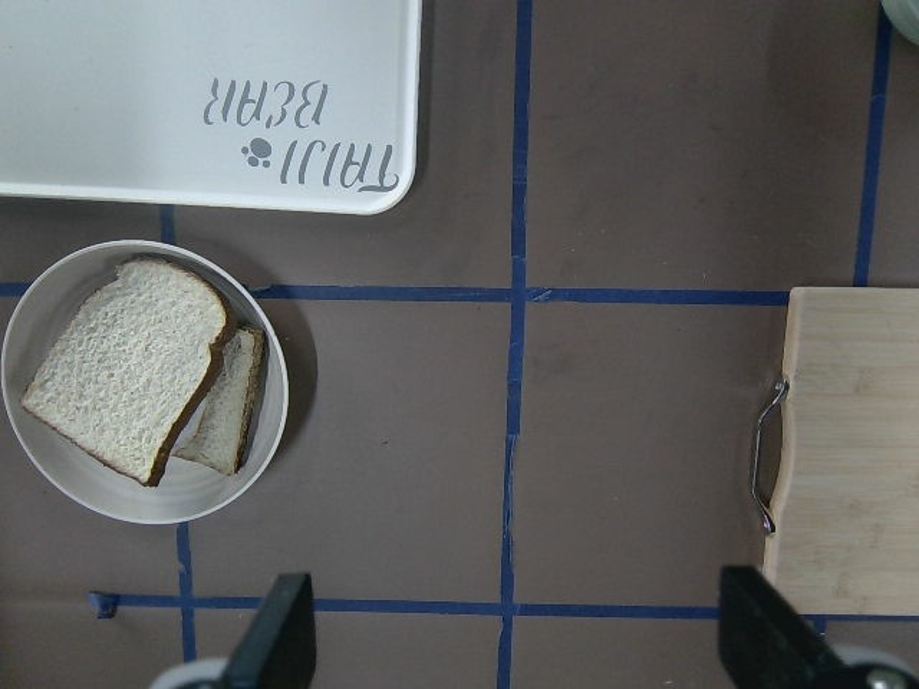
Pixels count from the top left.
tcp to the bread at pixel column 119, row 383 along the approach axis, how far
11.1 inches
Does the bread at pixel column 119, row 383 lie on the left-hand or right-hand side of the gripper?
left
